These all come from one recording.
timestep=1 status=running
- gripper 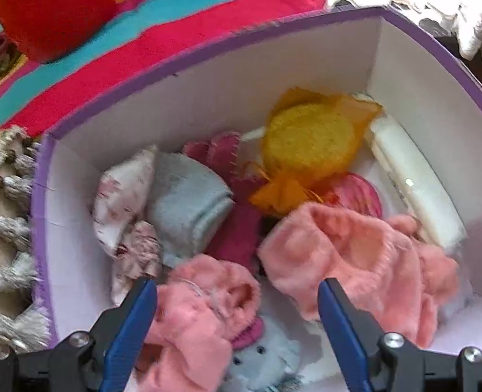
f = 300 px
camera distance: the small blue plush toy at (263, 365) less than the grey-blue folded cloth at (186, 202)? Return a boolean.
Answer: true
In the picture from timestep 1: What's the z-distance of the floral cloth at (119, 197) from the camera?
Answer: 0.203 m
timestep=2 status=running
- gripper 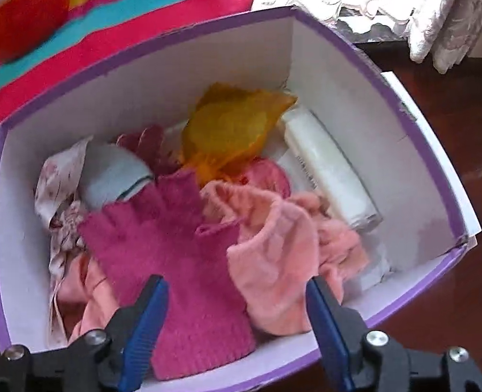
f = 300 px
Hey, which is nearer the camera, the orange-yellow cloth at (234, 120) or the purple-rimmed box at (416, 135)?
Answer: the purple-rimmed box
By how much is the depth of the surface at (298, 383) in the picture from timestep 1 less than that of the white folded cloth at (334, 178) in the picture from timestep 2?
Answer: 0.050 m
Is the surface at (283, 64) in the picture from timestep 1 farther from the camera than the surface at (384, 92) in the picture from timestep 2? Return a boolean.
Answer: true
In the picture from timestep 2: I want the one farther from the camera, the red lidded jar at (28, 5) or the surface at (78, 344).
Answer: the red lidded jar at (28, 5)
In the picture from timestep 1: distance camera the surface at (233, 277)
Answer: 0.197 m
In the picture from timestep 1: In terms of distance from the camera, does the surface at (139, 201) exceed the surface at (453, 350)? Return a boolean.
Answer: true
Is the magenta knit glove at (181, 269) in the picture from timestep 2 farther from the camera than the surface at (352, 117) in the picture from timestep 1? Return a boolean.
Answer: false
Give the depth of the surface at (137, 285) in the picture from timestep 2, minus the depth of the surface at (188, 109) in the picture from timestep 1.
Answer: -0.054 m
